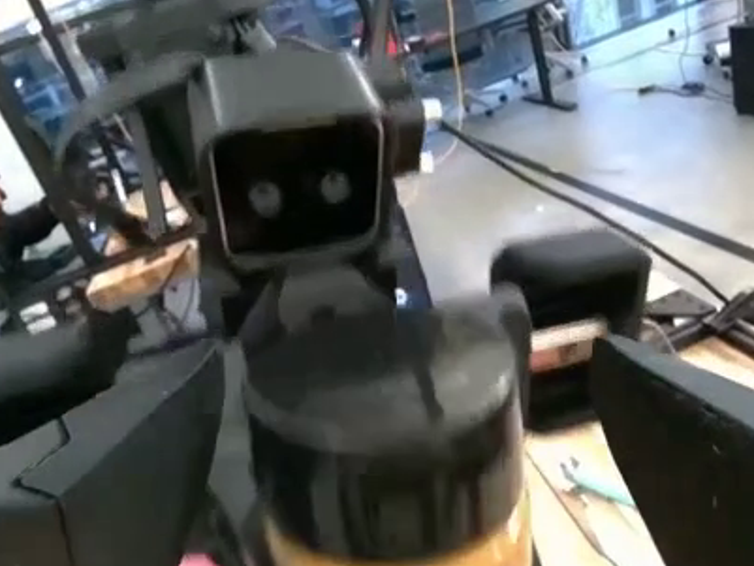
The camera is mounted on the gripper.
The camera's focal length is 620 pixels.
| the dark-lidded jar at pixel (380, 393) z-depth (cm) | 8.9 |
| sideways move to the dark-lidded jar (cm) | left: 0.8 |
